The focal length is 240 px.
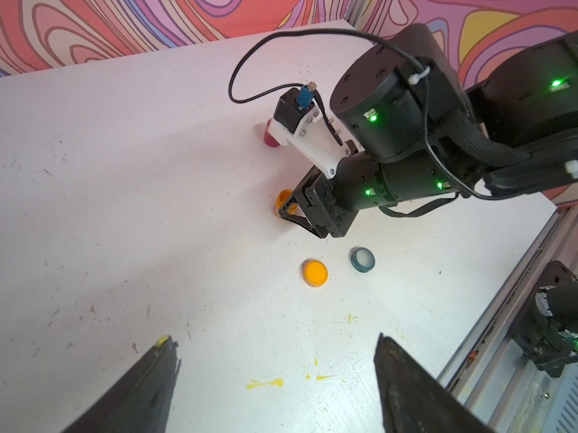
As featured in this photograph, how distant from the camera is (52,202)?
29.6 cm

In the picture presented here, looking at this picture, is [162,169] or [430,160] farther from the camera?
[162,169]

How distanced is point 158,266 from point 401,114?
297 millimetres

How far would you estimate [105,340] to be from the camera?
0.249 m

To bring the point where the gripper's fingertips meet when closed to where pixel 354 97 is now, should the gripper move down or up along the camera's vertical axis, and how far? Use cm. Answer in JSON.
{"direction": "up", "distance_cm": 12.7}

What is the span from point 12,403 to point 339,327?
339mm

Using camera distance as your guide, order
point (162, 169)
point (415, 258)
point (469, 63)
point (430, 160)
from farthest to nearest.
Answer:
point (469, 63)
point (415, 258)
point (162, 169)
point (430, 160)

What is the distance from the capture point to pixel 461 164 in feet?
0.613

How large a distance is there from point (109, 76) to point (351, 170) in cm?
46.1

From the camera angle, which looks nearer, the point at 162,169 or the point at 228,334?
the point at 228,334

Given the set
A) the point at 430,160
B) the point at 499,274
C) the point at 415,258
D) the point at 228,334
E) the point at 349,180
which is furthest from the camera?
the point at 499,274

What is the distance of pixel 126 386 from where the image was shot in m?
0.068

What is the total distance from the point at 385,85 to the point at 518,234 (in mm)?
500

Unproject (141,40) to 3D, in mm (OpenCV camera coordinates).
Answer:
(-293, -328, 459)

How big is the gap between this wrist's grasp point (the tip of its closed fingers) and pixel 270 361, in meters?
0.216

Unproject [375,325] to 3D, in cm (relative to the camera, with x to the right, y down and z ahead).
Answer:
(11.4, 13.5, 33.3)

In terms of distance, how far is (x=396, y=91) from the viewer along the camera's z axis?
6.32 inches

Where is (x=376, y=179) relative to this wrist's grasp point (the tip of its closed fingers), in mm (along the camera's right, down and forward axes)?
(88, -82, 140)

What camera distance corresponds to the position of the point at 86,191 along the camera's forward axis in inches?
12.30

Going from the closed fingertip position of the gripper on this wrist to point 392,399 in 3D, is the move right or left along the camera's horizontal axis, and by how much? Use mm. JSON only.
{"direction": "right", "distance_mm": 42}

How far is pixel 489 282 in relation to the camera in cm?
41.4

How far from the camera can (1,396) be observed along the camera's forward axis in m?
0.211

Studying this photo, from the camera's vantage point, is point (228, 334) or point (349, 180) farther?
point (228, 334)

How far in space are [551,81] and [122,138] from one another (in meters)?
0.470

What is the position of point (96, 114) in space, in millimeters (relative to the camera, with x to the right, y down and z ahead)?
(-312, -156, 372)

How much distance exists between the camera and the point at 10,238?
26.6cm

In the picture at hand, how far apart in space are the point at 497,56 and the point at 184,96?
680 mm
